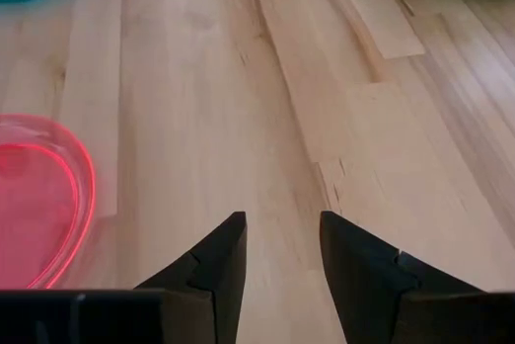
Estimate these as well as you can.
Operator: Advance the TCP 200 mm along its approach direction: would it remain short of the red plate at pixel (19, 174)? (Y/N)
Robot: N.
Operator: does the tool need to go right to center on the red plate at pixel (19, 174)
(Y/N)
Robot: N.
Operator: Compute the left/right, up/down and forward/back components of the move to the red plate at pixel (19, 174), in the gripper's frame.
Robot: Left: 178 mm, down: 26 mm, forward: 109 mm.
